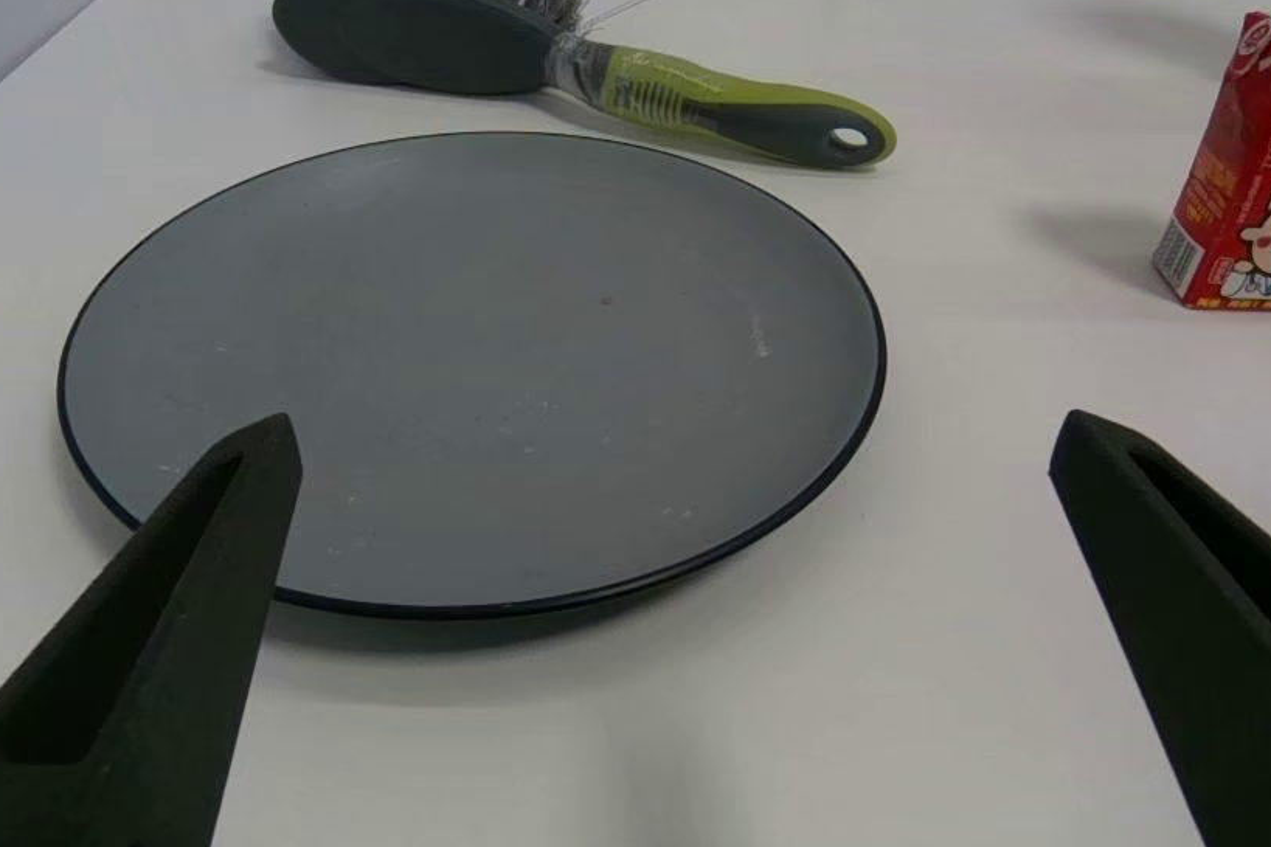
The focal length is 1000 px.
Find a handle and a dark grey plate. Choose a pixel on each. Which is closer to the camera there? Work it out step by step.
Handle: pixel (803, 124), depth ≈ 38.3 cm
Dark grey plate: pixel (554, 331), depth ≈ 30.1 cm
Comparison: 30.1 < 38.3
Closer: dark grey plate
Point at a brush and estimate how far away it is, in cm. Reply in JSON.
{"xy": [430, 8], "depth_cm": 41.5}
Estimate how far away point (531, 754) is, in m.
0.202
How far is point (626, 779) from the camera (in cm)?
19.8
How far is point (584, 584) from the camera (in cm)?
21.9
